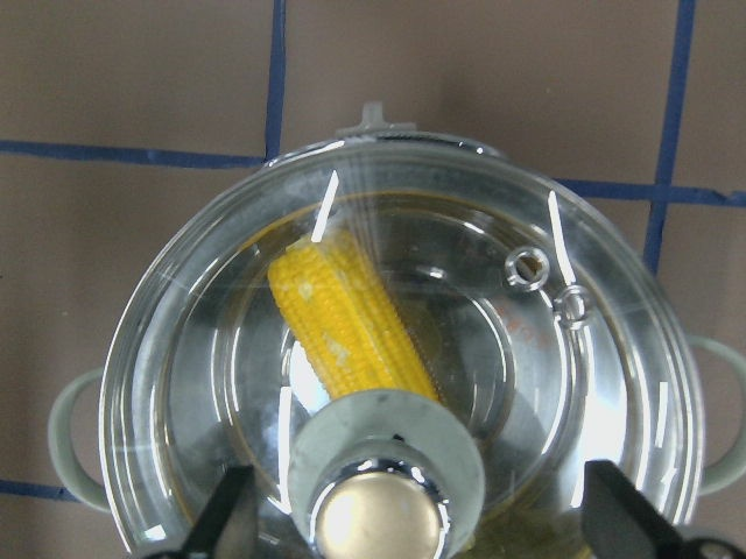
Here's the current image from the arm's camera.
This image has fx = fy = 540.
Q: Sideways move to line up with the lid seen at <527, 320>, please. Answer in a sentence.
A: The lateral shift required before the jaws line up with the lid seen at <527, 320> is 72 mm to the right.
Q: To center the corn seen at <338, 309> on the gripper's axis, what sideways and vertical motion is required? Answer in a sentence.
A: Pointing the fingers straight at the corn seen at <338, 309> calls for a shift of 30 mm to the left and 32 mm up.
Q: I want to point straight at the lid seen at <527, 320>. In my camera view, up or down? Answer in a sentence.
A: For the fingers to point right at the lid seen at <527, 320>, the wrist-cam view says move up.
